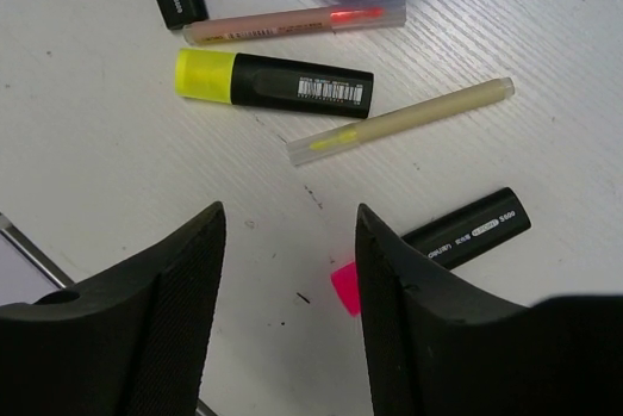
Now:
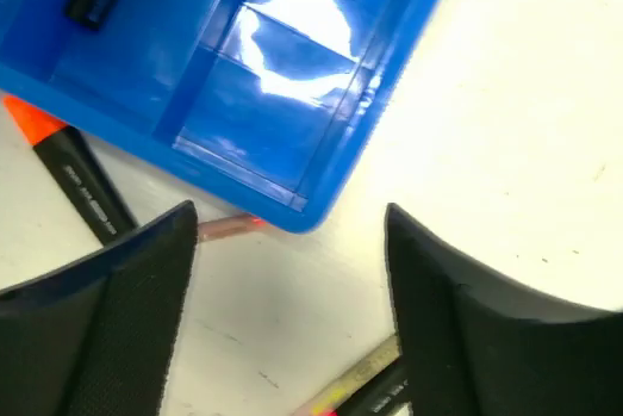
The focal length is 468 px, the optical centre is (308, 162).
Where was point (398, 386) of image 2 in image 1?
[465, 236]
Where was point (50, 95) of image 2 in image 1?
out of view
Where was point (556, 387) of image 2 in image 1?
on the gripper
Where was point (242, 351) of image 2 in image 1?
[291, 157]
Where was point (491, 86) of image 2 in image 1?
out of view
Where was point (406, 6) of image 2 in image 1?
out of view
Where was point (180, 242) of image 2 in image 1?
on the gripper
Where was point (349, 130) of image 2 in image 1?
out of view
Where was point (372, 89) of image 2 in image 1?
out of view
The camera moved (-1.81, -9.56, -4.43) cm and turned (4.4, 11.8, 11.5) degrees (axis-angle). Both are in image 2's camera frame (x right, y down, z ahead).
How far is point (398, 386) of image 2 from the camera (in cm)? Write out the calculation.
In image 1: (465, 236)
Lens distortion: small
Without the rotation = (465, 236) rotated by (-4.4, -11.8, -11.5) degrees = (380, 246)
Disparity in y = 246 − 386 = -140 px
Pixels from centre = 246 − 162 = 84 px
Depth = (focal length × move down − pixels from centre × move ahead) ÷ disparity = (468 × (-9.56) − 84 × (-4.43)) ÷ (-140) = (-4474.08 − (-372.12)) ÷ (-140) = -4101.96 ÷ (-140) = 29.3 cm
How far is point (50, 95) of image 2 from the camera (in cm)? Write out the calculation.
In image 1: out of view, so can't triangulate
Depth ≈ 19.9 cm
